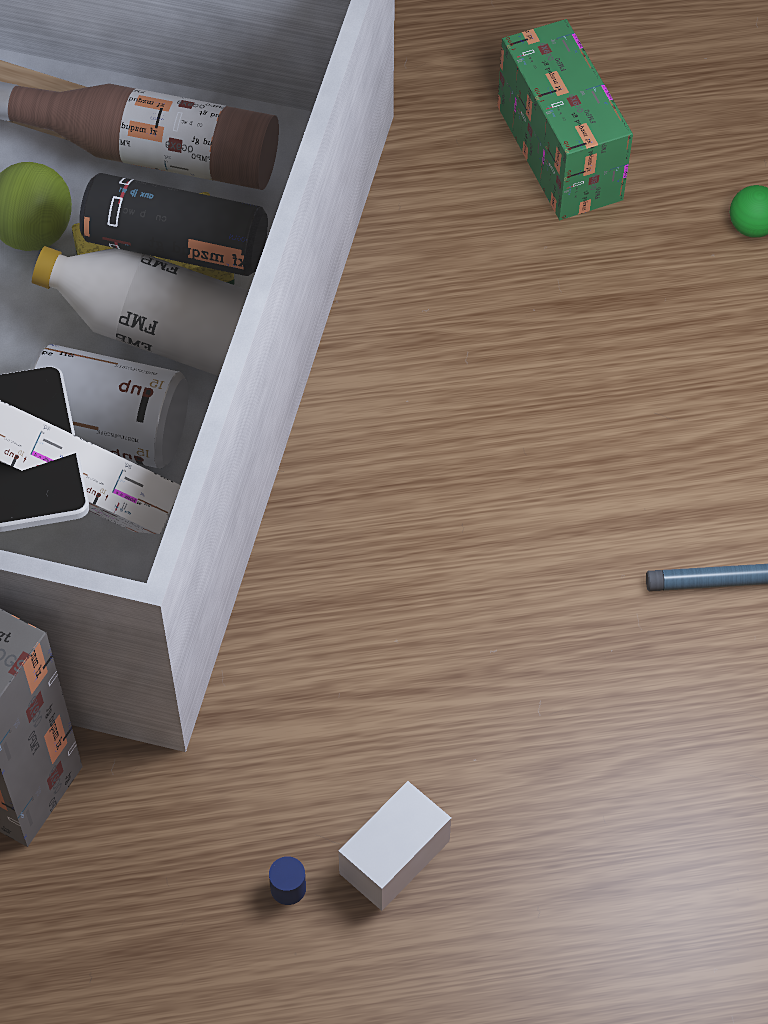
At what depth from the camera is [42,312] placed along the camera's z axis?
181.4 centimetres

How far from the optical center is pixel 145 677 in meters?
1.53

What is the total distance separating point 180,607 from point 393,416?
33.5cm

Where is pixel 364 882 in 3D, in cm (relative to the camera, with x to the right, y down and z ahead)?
(-1.3, 25.1, 154.9)

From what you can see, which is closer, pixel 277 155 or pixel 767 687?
pixel 767 687

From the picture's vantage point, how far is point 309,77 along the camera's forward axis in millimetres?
1882

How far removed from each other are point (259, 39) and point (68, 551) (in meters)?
0.46

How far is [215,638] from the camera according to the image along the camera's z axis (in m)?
1.64

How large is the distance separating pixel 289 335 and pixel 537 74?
33.6cm

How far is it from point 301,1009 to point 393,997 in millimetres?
62

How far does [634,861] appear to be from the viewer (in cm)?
158.4

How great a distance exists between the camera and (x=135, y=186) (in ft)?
5.61

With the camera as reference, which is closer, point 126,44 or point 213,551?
point 213,551

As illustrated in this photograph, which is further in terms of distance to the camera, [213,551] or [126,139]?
[126,139]

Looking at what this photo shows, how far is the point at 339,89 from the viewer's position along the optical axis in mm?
1651

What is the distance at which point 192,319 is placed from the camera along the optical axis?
5.633 feet

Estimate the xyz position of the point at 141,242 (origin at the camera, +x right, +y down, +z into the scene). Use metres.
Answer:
(-0.181, -0.201, 1.708)
